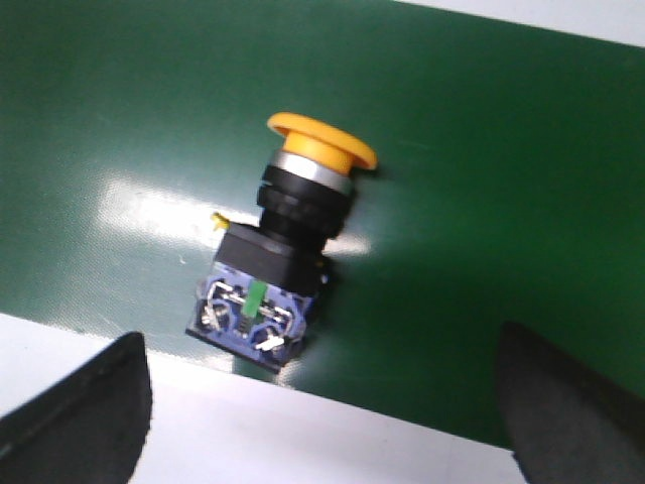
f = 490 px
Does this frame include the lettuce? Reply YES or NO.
NO
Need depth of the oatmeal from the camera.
No oatmeal in view, so I can't say.
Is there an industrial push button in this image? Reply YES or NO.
YES
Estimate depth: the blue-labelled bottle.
I can't see the blue-labelled bottle here.
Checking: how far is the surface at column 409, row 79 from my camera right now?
about 0.18 m
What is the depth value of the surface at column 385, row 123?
about 0.18 m
